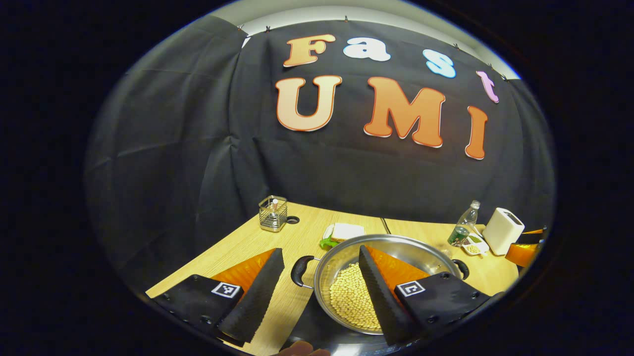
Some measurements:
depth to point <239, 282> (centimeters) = 7.1
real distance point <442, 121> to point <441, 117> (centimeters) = 2.1
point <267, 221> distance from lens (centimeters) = 56.2
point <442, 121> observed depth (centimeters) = 49.1
